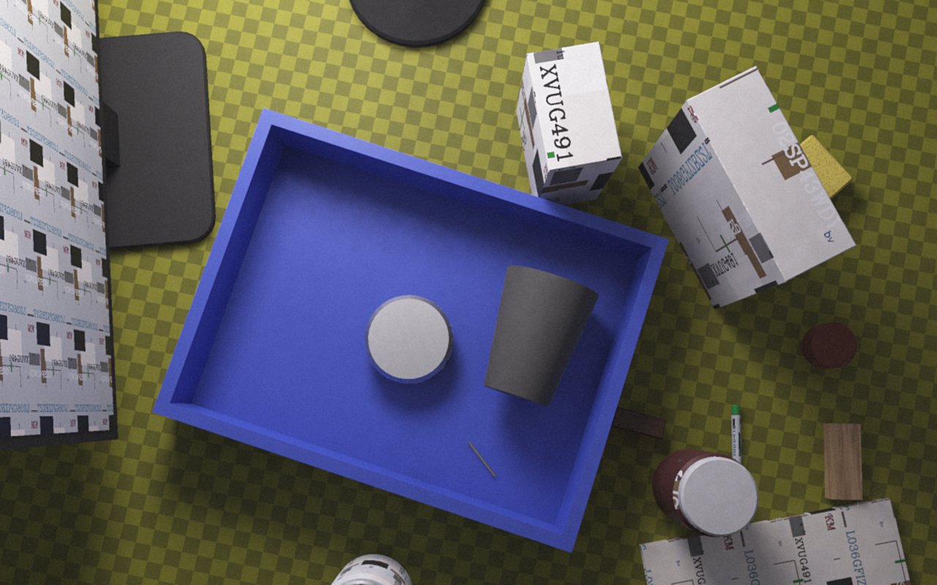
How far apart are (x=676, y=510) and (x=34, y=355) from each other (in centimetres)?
53.9

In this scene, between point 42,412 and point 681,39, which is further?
point 681,39

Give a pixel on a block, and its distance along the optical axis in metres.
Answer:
[842,461], 0.943 metres

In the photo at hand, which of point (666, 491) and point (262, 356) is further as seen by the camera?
point (262, 356)

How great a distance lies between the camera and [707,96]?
0.776m

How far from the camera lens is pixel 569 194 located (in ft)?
3.078

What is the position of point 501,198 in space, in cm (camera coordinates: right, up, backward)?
(3.1, 8.8, -91.2)

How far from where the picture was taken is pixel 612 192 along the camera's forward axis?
3.249ft

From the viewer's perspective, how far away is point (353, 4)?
998 millimetres

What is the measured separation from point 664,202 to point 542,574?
0.383 meters

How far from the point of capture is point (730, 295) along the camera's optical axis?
2.970ft

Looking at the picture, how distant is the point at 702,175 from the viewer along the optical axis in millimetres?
824

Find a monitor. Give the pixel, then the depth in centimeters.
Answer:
(71, 203), 81.7 centimeters

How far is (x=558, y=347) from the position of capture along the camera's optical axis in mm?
891

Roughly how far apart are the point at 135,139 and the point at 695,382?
0.611m

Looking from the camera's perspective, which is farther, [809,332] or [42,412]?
[809,332]

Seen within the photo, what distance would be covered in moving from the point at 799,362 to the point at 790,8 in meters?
0.367

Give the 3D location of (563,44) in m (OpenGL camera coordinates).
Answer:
(0.098, 0.256, -1.008)

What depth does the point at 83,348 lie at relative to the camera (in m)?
0.816
